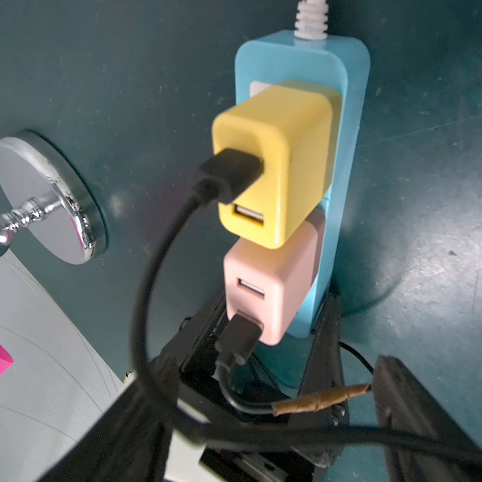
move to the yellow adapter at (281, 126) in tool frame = right by 0.5 cm, up by 6.5 cm and forward by 3.3 cm
